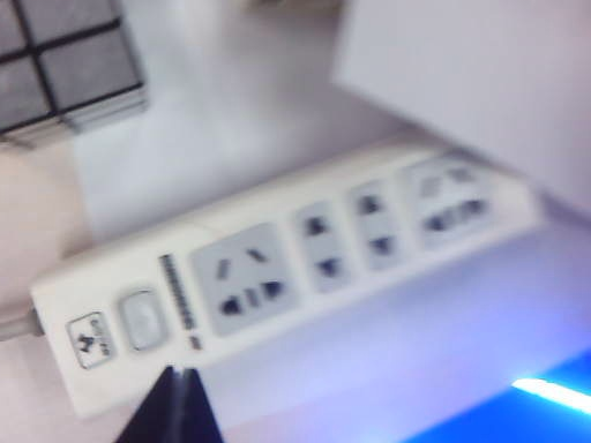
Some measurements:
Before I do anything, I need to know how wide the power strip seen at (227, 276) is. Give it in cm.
5.4
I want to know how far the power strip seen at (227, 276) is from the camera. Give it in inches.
7.7
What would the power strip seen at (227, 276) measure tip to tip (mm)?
181
